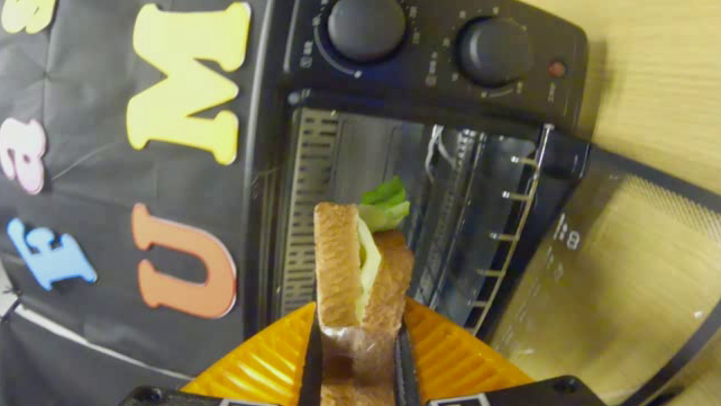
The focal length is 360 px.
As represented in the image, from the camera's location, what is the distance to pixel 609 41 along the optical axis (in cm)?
17.3

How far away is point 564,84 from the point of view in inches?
6.64

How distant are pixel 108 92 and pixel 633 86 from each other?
0.93 metres

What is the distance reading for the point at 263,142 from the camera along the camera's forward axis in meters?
0.17

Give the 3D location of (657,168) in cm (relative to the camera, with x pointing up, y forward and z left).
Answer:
(1.4, 14.5, -16.1)

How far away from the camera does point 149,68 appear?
0.64 metres

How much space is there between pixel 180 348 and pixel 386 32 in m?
1.03

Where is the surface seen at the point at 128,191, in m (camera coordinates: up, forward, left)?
(0.012, 0.739, 0.555)

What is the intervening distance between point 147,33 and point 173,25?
0.237 ft

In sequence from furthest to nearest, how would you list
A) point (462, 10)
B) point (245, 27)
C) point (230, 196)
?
point (230, 196) → point (245, 27) → point (462, 10)

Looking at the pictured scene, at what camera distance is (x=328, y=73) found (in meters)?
0.15

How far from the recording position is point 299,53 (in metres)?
0.15

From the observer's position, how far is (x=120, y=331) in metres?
0.85

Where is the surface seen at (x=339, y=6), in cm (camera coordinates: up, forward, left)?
(10.1, 14.0, 0.9)

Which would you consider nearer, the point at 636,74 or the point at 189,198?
the point at 636,74

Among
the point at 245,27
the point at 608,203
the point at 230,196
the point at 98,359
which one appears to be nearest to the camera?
the point at 608,203

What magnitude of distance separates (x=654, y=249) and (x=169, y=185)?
83.1cm

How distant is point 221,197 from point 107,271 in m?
0.48

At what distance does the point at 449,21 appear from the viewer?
150mm

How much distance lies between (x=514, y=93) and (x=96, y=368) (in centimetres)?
150.9

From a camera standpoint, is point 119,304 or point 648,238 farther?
point 119,304

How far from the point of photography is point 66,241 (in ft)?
2.57
